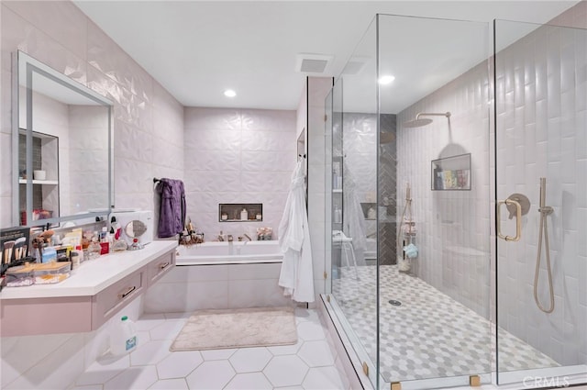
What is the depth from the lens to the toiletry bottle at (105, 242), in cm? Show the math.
Opposite edges: (104, 226), (104, 254)
Physical size across the line of sight ≈ 18.8 cm
Apparent size = 254 - 226 = 28 px
Focal length ≈ 250 px
Distance = focal length × physical size / apparent size = 250 × 18.8 / 28 = 167.9 cm
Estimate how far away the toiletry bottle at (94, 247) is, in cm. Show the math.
Opposite edges: (92, 233), (92, 258)
Physical size across the line of sight ≈ 16.2 cm
Apparent size = 258 - 233 = 25 px
Distance = focal length × physical size / apparent size = 250 × 16.2 / 25 = 162.0 cm
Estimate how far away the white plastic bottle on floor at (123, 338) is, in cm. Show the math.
Opposite edges: (123, 315), (123, 354)
Physical size across the line of sight ≈ 29.5 cm
Apparent size = 354 - 315 = 39 px
Distance = focal length × physical size / apparent size = 250 × 29.5 / 39 = 189.1 cm
